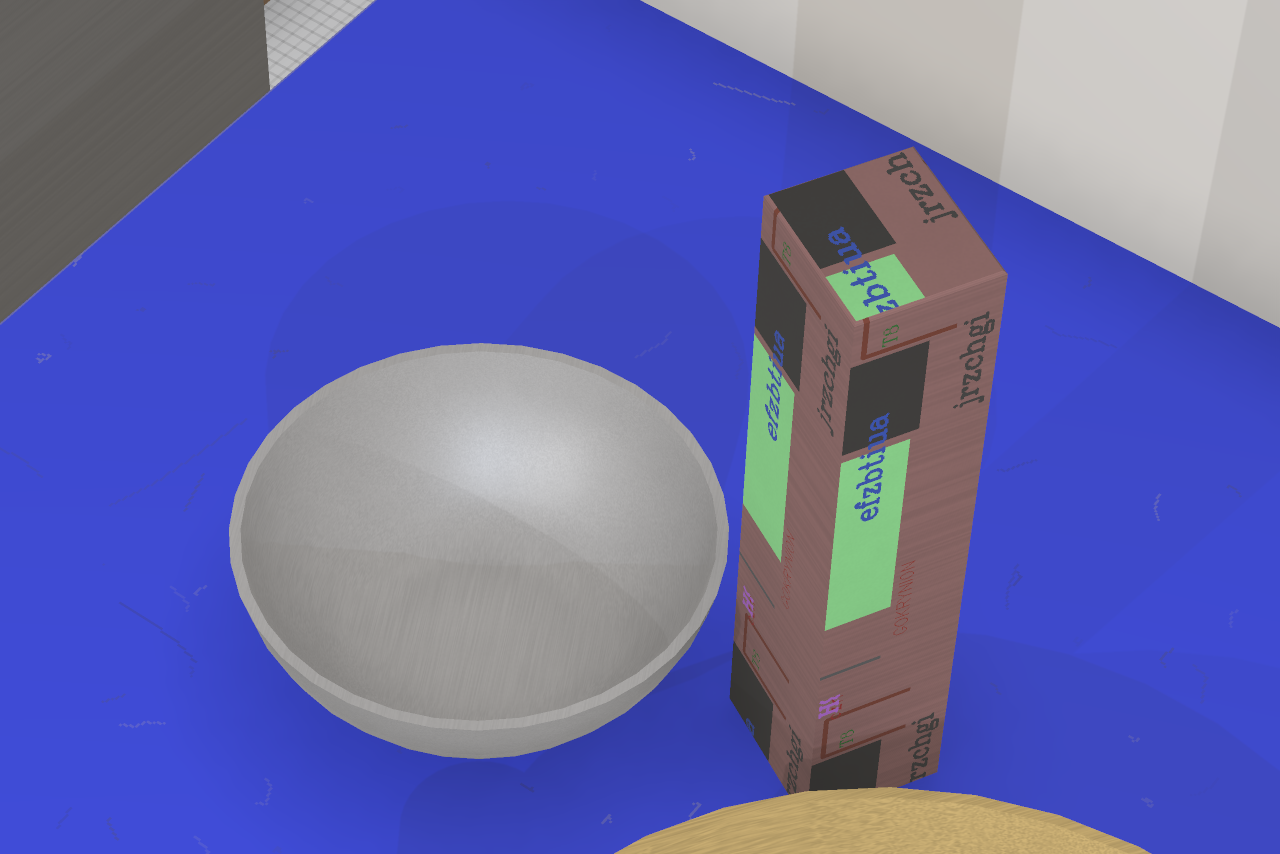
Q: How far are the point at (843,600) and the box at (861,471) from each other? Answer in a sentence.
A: The 3D distance between the point at (843,600) and the box at (861,471) comes to 4.7 centimeters.
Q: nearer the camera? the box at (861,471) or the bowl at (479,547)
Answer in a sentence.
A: Of the box at (861,471) and the bowl at (479,547), the shallower in depth is the box.
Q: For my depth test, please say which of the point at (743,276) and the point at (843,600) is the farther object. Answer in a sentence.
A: Given the point at (743,276) and the point at (843,600), the farther one from the lens is the point at (743,276).
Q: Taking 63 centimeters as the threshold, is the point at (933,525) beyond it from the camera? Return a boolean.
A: true
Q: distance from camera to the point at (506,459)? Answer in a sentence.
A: In camera coordinates, the point at (506,459) has a depth of 101.4 centimeters.
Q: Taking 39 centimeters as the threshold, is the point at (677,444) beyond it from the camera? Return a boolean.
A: true
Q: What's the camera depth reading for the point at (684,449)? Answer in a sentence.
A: The z-distance from the camera to the point at (684,449) is 98.2 centimeters.
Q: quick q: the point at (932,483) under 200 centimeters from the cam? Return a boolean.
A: true
